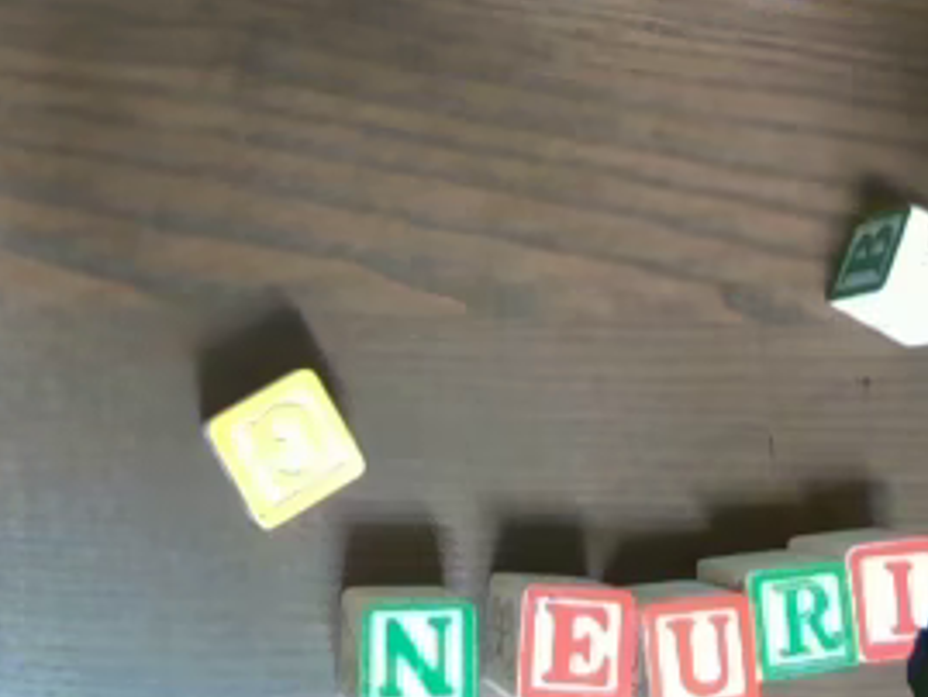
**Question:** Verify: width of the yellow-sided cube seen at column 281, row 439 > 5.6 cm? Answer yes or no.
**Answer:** no

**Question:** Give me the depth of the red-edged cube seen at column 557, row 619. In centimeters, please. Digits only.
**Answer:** 28.5

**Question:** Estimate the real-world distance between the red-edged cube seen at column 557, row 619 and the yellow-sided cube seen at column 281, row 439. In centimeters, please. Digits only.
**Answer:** 8.4

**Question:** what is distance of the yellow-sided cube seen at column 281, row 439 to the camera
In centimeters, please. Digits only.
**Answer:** 27.9

